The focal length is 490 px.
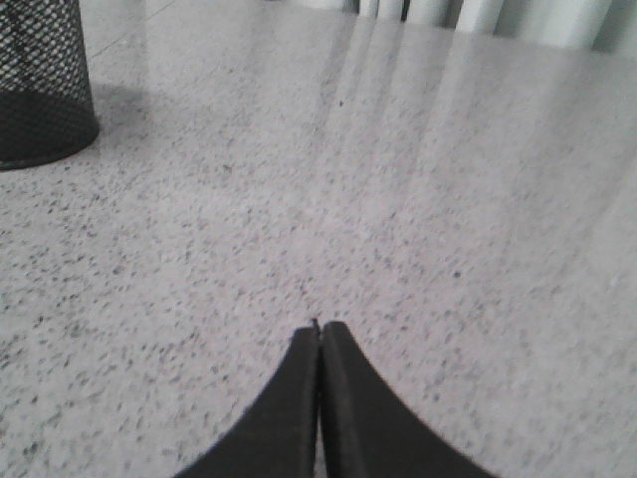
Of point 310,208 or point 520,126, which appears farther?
point 520,126

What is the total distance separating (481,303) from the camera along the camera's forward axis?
7.70 inches

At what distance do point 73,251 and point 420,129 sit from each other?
22.2 centimetres

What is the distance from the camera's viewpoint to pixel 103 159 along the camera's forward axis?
0.246 metres

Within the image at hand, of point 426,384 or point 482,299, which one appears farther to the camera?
point 482,299

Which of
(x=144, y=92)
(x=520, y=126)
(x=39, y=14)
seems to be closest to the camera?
(x=39, y=14)

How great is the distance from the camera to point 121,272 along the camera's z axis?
0.607 feet

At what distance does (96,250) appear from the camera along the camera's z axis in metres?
0.193

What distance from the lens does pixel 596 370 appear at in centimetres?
17.5

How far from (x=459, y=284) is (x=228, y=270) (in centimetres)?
9.5

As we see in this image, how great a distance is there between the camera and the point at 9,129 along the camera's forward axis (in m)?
0.229

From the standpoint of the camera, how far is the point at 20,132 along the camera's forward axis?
0.759ft

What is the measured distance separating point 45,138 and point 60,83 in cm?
2.9

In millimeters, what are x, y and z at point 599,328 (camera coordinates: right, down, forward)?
(109, 39, 193)

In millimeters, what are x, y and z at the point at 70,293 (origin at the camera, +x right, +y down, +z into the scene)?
(-89, 23, 174)

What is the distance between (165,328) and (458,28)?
53.3 centimetres

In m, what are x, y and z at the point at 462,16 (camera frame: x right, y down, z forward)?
(0.162, -0.246, 0.569)

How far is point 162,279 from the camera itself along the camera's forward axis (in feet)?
0.606

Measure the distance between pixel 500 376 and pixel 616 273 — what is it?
97 millimetres

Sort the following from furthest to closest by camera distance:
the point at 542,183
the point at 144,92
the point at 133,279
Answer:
1. the point at 144,92
2. the point at 542,183
3. the point at 133,279

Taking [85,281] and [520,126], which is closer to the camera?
[85,281]

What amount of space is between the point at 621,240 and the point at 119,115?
0.280 m

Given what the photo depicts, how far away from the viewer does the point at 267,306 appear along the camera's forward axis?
0.181 metres
